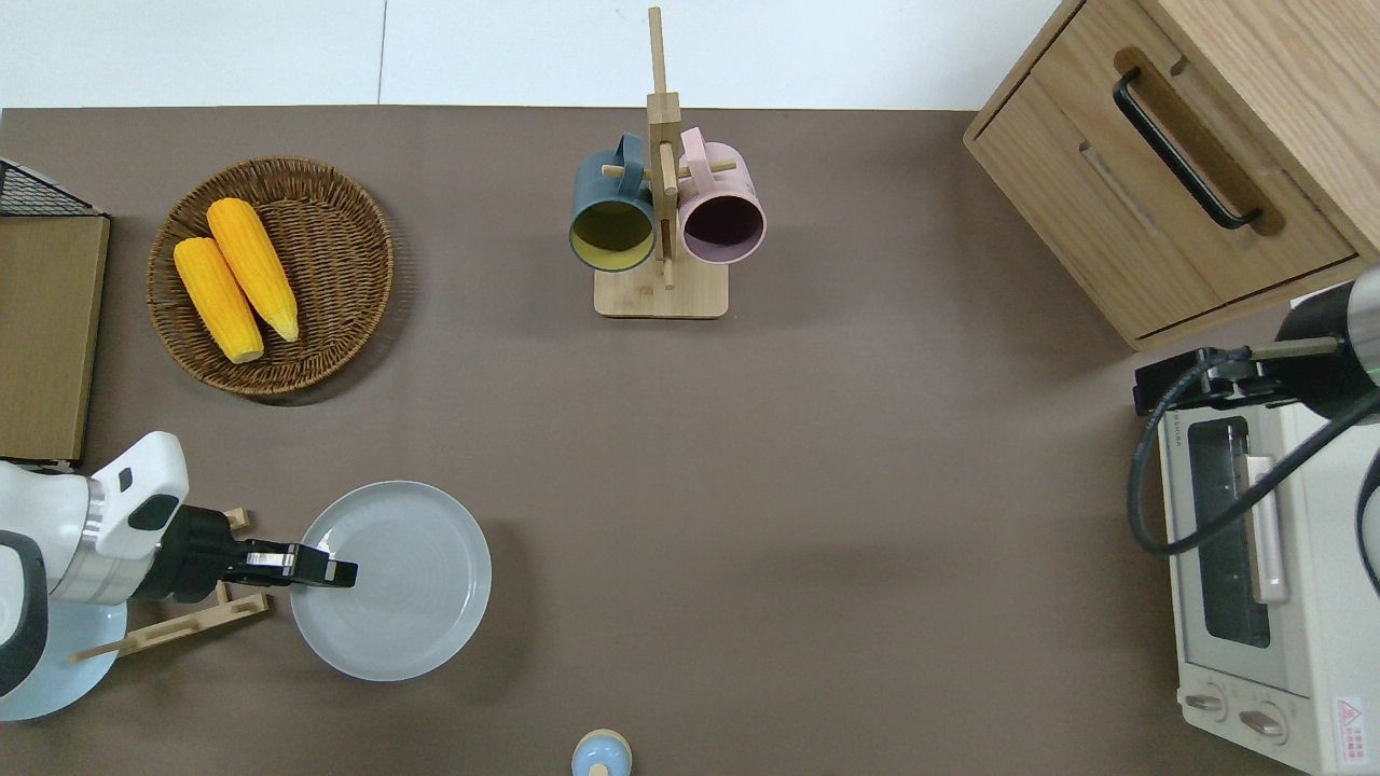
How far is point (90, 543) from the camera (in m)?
0.505
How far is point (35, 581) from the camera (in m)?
0.456
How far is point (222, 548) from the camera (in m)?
0.581
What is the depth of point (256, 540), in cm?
62.0
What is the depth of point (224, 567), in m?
0.580
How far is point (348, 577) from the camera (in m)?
0.686
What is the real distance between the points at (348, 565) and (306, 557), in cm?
7.5
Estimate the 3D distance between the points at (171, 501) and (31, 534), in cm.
7.5
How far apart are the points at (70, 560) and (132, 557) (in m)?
0.034
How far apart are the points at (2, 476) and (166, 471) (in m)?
0.087
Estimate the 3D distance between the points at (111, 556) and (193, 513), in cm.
6.9
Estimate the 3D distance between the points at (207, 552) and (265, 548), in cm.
4.2
